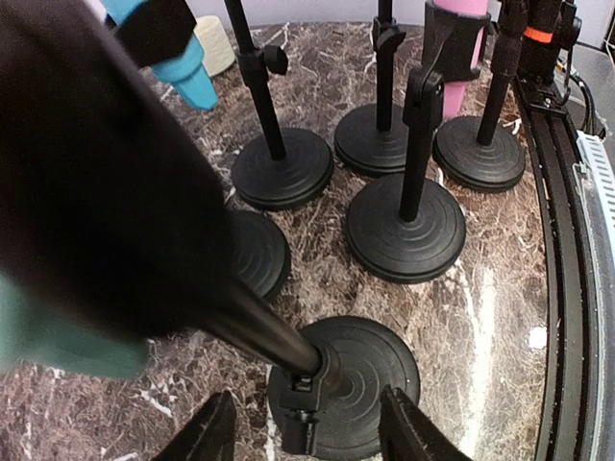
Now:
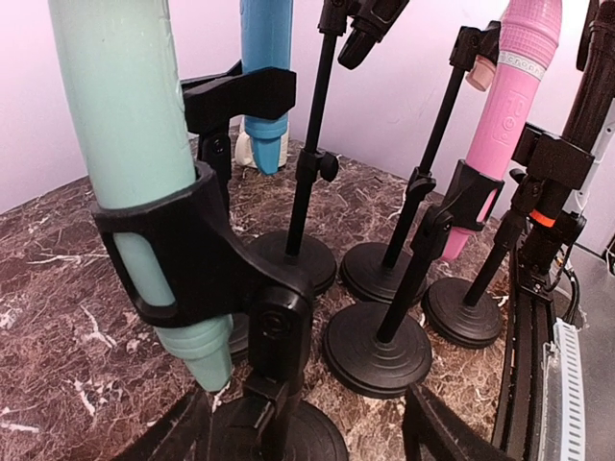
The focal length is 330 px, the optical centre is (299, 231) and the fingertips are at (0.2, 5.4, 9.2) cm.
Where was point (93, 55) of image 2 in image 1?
out of view
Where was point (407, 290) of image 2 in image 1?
[417, 160]
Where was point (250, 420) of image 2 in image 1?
[298, 446]
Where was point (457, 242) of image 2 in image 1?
[455, 97]
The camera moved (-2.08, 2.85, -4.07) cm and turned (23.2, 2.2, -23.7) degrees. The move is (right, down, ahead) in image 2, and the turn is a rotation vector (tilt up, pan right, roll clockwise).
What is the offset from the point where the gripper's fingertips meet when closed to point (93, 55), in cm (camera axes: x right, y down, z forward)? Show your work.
Same point in image 1: out of view, so can't triangulate
Estimated depth ≈ 6.1 cm
Right of the camera ≈ -5.0 cm
Down from the camera ≈ -4.2 cm
From the fingertips = (right, down, depth) - fingertips = (-5.0, -4.2, 6.1) - (0.2, 5.4, 9.2) = (-5.2, -9.6, -3.1) cm
Between the fingers? no
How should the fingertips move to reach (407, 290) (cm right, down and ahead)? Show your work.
Same point in image 1: (417, 160)
Lens distortion: small
Corrected for the turn = (417, 160) rotated by (-23.2, -2.2, 23.7) degrees = (397, 344)
Disparity in y = 344 - 290 = 54 px
Pixels from centre = 344 - 231 = 113 px
Depth = (focal length * move down - pixels from centre * move ahead) / disparity = (330 * 2.85 - 113 * (-4.07)) / 54 = (940.5 - (-459.91)) / 54 = 1400.41 / 54 = 25.9 cm
Right of the camera ≈ 8.9 cm
Down from the camera ≈ 4.8 cm
From the fingertips = (right, down, depth) - fingertips = (8.9, 4.8, 25.9) - (0.2, 5.4, 9.2) = (8.7, -0.6, 16.7) cm
Between the fingers? no
